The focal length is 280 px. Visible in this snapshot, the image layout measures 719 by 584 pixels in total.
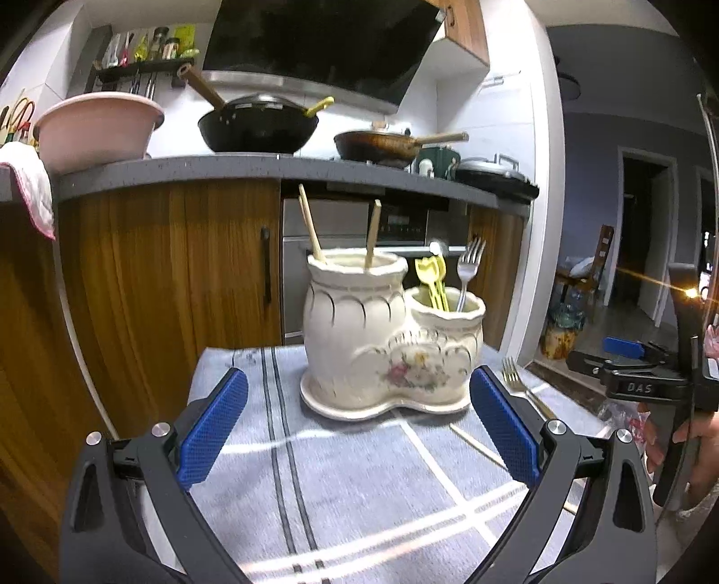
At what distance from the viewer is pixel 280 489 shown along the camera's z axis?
166 millimetres

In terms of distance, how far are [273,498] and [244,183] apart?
1.572ft

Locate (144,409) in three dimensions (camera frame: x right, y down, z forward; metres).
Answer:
(-0.471, 0.256, 0.440)

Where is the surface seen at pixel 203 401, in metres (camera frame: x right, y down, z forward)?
(-0.055, 0.038, 0.083)

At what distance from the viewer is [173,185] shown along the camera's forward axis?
37.6 cm

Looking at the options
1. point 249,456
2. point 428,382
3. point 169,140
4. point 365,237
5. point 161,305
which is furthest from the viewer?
point 169,140

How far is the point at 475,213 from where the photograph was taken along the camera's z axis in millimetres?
812

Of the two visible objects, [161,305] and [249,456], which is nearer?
[249,456]

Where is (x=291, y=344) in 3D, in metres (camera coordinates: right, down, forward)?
(-0.144, 0.111, 0.601)

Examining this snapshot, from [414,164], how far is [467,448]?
1286 millimetres

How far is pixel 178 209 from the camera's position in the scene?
0.395 m

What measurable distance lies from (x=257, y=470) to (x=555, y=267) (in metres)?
1.425

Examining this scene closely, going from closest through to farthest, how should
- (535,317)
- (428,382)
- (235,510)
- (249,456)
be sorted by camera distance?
1. (235,510)
2. (249,456)
3. (428,382)
4. (535,317)

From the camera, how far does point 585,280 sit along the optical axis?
1600 millimetres

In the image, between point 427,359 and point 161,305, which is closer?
point 427,359

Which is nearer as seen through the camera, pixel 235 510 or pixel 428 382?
pixel 235 510

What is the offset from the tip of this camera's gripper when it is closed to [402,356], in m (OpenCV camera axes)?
(0.039, 0.017, 0.096)

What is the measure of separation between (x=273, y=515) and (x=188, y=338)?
0.431 m

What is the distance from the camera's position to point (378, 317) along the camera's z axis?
0.686ft

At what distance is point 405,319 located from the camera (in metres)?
0.229

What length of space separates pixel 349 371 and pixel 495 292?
3.233 ft

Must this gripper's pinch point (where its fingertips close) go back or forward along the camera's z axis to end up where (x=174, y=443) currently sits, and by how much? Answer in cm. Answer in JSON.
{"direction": "back", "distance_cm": 7.0}

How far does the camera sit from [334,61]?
808 mm

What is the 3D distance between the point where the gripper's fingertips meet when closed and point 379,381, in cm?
11.0

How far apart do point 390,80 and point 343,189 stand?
76.9 cm

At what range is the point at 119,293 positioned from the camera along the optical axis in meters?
0.370

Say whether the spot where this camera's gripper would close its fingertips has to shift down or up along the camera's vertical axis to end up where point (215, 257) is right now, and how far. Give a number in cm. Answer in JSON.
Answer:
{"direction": "up", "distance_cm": 10.3}
